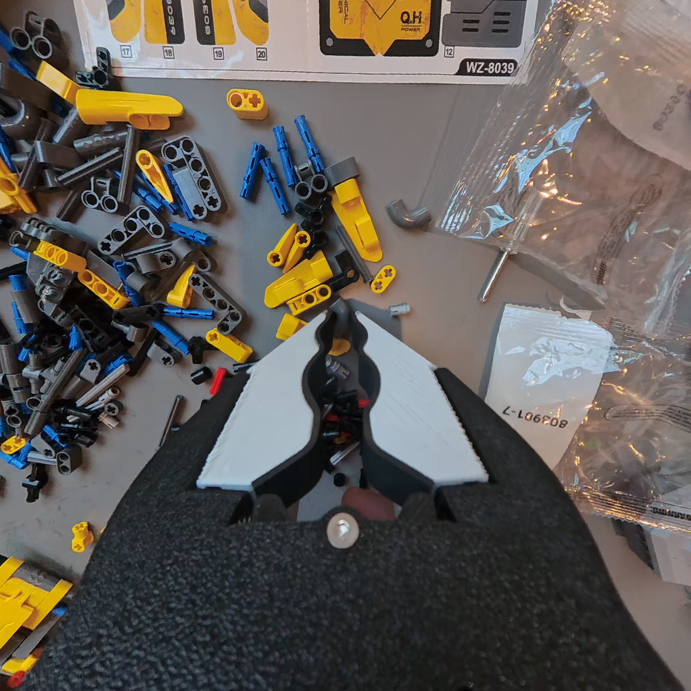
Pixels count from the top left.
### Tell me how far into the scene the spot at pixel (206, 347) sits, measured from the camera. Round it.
Approx. 15 cm.

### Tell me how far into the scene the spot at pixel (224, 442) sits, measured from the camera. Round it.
Approx. 7 cm.

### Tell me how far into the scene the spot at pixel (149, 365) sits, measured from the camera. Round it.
Approx. 16 cm.

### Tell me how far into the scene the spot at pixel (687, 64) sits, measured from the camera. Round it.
Approx. 9 cm.

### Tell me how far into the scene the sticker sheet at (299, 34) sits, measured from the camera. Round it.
Approx. 12 cm.

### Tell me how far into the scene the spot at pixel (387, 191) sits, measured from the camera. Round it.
Approx. 14 cm.

